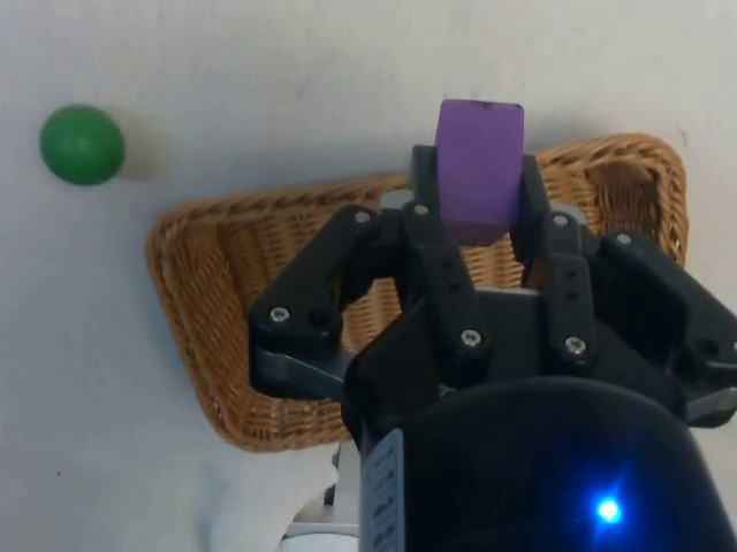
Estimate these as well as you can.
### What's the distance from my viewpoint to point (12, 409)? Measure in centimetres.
53.3 cm

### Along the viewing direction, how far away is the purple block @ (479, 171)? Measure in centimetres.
20.5 cm

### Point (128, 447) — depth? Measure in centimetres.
56.2 cm

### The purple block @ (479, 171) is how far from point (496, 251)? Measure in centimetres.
25.1 cm

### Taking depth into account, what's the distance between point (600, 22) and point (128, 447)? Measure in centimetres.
45.5 cm

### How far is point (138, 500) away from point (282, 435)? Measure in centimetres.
20.3 cm

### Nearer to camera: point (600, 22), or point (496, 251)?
point (600, 22)

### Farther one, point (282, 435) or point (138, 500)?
point (138, 500)

